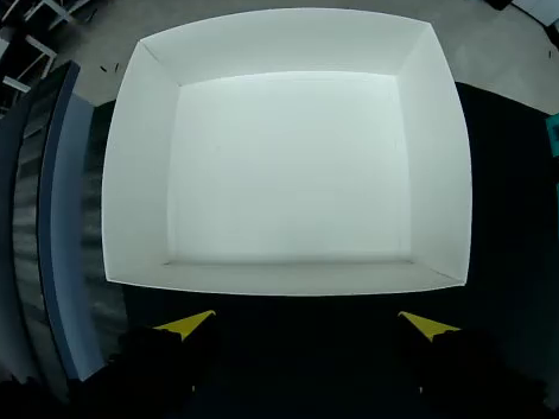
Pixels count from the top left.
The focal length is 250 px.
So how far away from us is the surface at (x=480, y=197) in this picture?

Roughly 314 mm.

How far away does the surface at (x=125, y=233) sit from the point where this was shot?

Roughly 262 mm.

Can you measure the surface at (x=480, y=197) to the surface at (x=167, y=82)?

Roughly 542 mm.

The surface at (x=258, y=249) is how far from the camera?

Roughly 349 mm.

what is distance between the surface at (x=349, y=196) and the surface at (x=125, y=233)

Roughly 299 mm.

